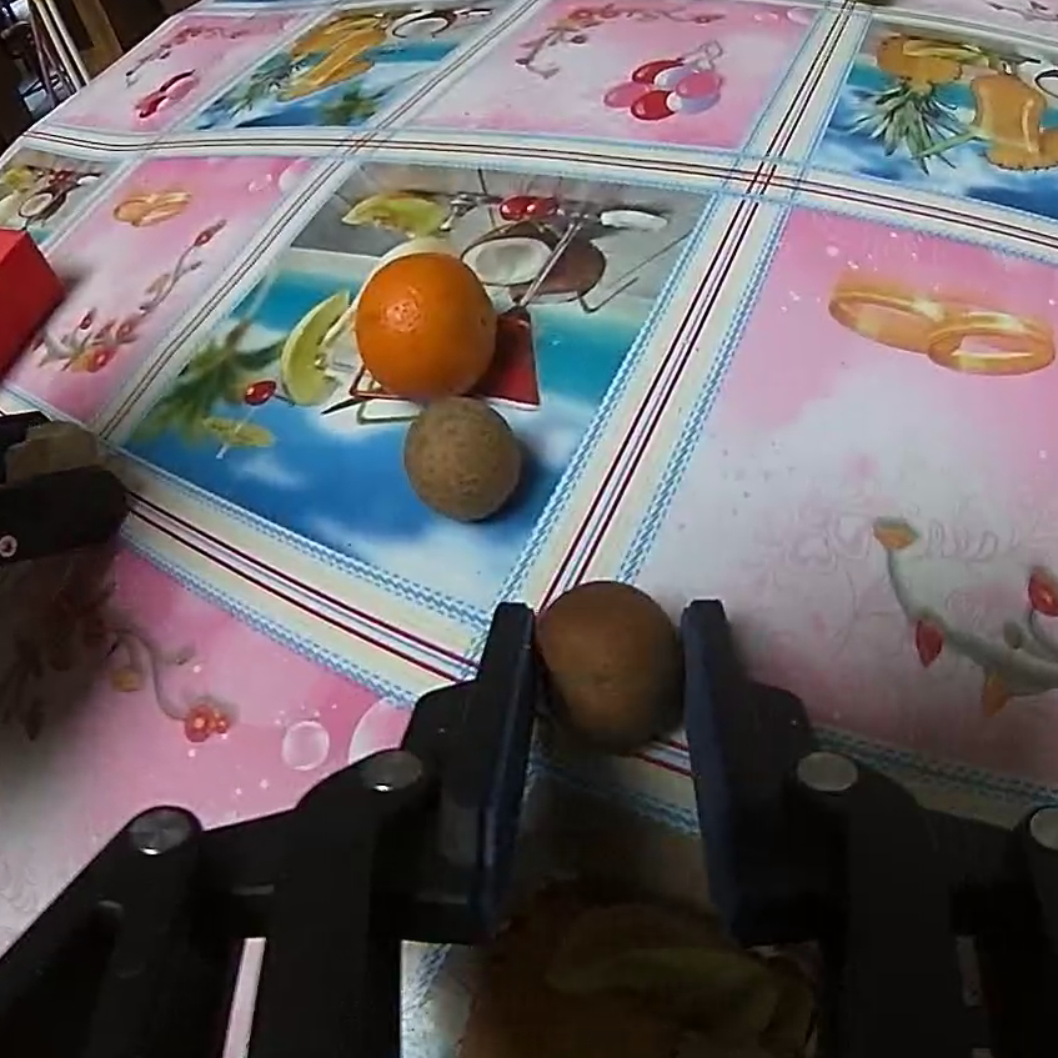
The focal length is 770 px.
In this wrist-camera shot, is the orange fruit seen at (420,312) to the right or the left of the small round brown fruit seen at (607,646)? left
Assuming the orange fruit seen at (420,312) stays put, should the small round brown fruit seen at (607,646) be carried down or up in the picture to reach it? up
Suppose the fingers open to 40 millimetres. Is the small round brown fruit seen at (607,646) narrow enough to slip between them? Yes.
